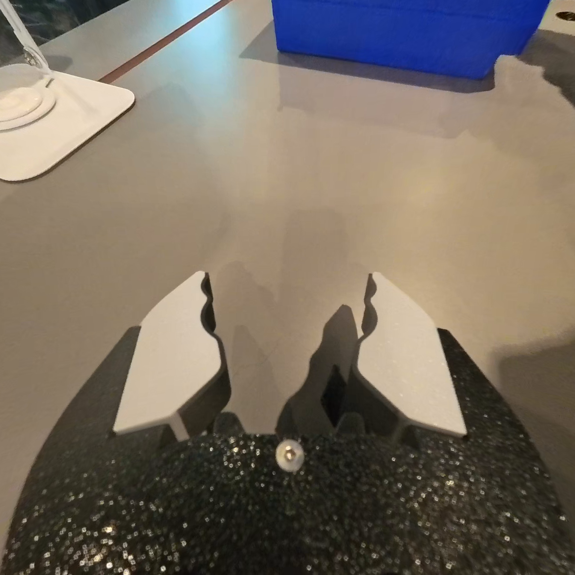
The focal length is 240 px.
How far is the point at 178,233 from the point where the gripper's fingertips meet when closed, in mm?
110

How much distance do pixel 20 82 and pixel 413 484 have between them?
0.520 meters

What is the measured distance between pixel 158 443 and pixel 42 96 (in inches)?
16.65

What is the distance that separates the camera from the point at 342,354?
5.96 inches

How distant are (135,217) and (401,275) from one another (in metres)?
0.221

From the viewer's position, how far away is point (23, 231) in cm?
20.0

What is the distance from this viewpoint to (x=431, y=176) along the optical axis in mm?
220

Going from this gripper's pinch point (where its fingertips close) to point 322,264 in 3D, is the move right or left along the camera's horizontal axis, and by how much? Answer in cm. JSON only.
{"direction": "right", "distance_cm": 2.5}

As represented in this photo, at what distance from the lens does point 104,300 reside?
6.74 inches

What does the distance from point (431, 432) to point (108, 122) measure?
1.223 ft

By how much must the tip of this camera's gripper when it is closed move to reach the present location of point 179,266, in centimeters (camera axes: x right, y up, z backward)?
(-8.3, 0.7, -3.8)

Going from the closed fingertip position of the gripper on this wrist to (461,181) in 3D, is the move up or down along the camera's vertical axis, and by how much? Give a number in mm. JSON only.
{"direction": "up", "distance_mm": 86}

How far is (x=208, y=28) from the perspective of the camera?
373mm

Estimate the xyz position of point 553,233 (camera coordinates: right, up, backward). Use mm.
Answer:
(208, 43, -189)

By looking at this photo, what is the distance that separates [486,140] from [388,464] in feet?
1.044

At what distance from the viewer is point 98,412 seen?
0.061 m

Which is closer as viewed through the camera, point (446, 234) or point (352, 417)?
point (352, 417)

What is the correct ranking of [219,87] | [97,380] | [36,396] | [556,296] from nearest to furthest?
[97,380] < [36,396] < [556,296] < [219,87]

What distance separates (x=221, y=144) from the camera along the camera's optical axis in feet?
0.811

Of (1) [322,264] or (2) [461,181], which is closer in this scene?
(1) [322,264]

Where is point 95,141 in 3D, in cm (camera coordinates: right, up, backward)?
(-20.1, 15.3, -25.3)

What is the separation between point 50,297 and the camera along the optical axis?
17.3cm

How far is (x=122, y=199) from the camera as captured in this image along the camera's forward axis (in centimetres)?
21.5

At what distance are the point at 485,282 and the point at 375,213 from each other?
0.094 metres

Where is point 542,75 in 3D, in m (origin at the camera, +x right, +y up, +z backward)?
(0.308, 0.256, -0.292)

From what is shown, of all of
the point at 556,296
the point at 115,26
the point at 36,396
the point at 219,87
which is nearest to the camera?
the point at 36,396

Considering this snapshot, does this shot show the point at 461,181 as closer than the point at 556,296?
No
